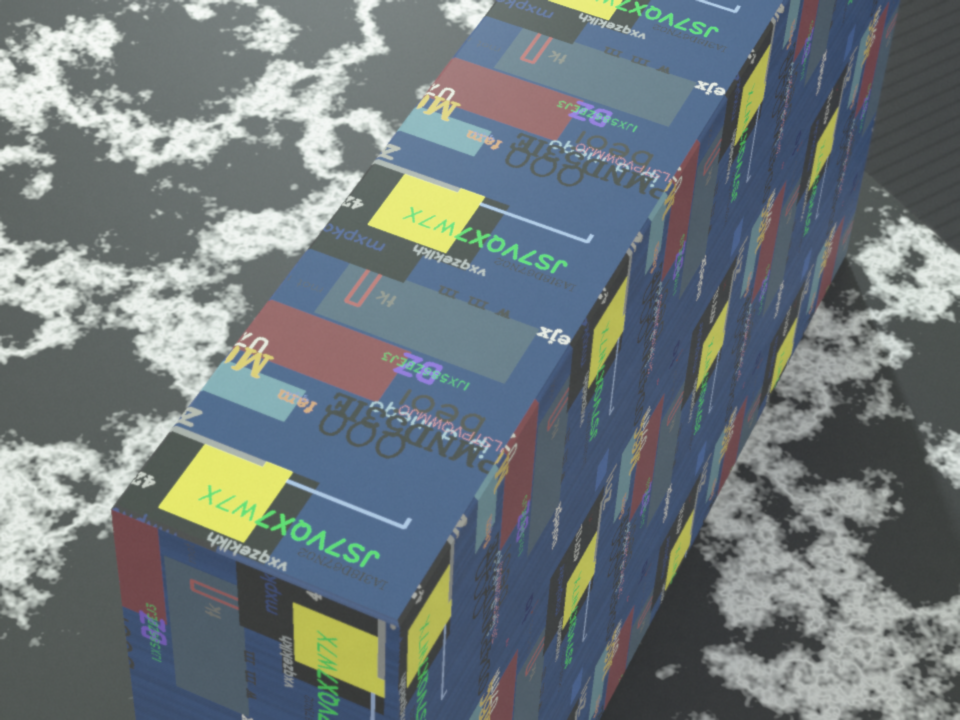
### Camera distance of the point at 656,109? I need it in inches. Answer in JSON.
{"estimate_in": 19.0}

### Depth comparison between the point at 581,547 and the point at 804,329: which is farther? Answer in JSON.
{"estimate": "point at 804,329"}

### Camera distance of the point at 782,231? I need it in inches. Answer in JSON.
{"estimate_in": 23.7}

### Between the point at 704,397 and the point at 9,614, how far is it? I need it in inches. Answer in JSON.
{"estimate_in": 7.4}

### Tell me how far into the scene the point at 704,397 sits, measured from the camera. I need it in inches. Answer in JSON.
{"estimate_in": 22.9}

### the depth at the point at 9,614? I need it in inches. Answer in JSON.
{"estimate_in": 24.3}

### Tell me how far into the scene the point at 18,418 sits, measured from the camera. I need it in inches. Answer in JSON.
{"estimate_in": 26.1}

